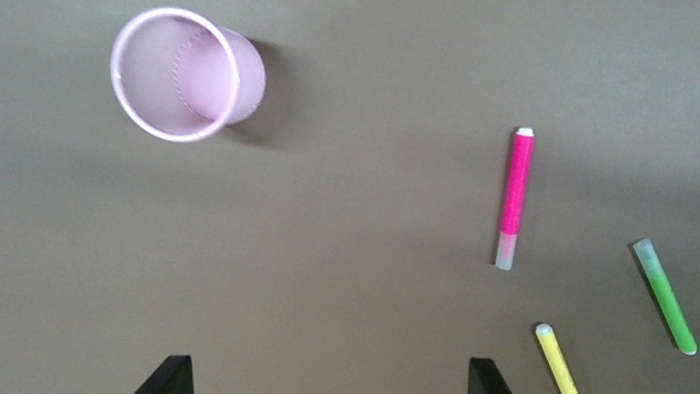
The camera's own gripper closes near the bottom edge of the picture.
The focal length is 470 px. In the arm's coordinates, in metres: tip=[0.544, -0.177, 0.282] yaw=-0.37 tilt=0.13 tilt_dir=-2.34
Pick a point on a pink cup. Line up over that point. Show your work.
Pink cup: pixel (187, 73)
Going straight down, the gripper lands at: (363, 213)
Gap right in the image ≈ -0.153 m
Gap up in the image ≈ 0.131 m
Image right, in the arm's axes = (cos(yaw), sin(yaw)) = (cos(-0.37), sin(-0.37)) = (0.932, -0.362)
Image up, in the arm's axes = (-sin(yaw), cos(yaw)) = (0.362, 0.932)
Move = gap right × image right + gap up × image up = -0.153 × (0.932, -0.362) + 0.131 × (0.362, 0.932) = (-0.095, 0.177) m
New position = tip + move = (0.544, -0.177) + (-0.095, 0.177) = (0.449, 0.000) m
Distance to move = √((-0.095)² + 0.177²) = 0.201 m
Lined up before moving (within 0.02 m)? 0.201 ≥ 0.02, so no
